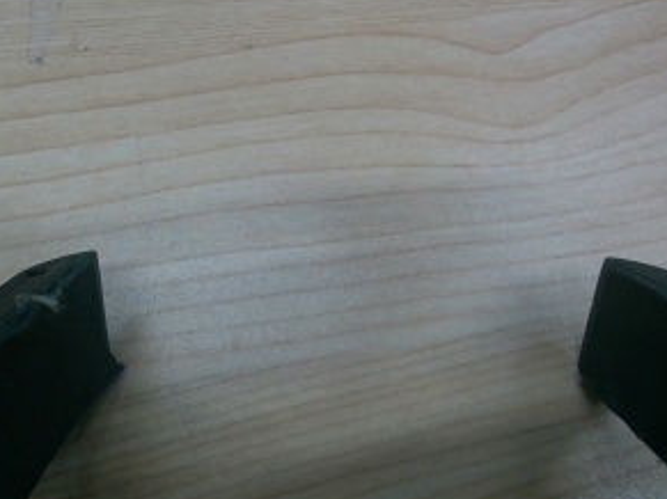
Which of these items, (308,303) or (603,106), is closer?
(308,303)

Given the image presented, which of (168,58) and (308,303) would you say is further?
(168,58)

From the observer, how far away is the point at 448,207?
0.115 m

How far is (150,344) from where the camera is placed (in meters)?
0.097

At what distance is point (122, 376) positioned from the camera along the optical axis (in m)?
0.094

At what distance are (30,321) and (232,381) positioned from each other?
0.133ft

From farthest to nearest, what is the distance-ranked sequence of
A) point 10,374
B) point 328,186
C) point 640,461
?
point 328,186, point 640,461, point 10,374

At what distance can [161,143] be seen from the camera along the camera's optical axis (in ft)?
0.386

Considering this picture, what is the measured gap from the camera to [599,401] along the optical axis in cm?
9.8

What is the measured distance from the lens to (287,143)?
0.393 feet

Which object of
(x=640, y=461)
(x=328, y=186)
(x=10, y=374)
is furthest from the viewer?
(x=328, y=186)

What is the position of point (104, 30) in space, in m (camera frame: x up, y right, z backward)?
(0.060, -0.063, -0.132)

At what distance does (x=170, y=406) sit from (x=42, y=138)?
7.3 cm

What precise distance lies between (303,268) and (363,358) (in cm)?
2.2

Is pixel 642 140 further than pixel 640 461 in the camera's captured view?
Yes

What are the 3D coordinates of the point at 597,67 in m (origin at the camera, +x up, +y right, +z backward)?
(0.048, 0.069, -0.136)

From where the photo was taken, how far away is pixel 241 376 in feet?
0.313

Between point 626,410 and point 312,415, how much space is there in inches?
2.03

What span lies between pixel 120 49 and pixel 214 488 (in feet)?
0.367

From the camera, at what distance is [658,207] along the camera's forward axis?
11.8 centimetres

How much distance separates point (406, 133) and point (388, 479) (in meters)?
0.078

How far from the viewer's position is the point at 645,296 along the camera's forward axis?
2.92 inches

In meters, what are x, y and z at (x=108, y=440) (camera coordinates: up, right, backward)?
(-0.036, -0.042, -0.089)
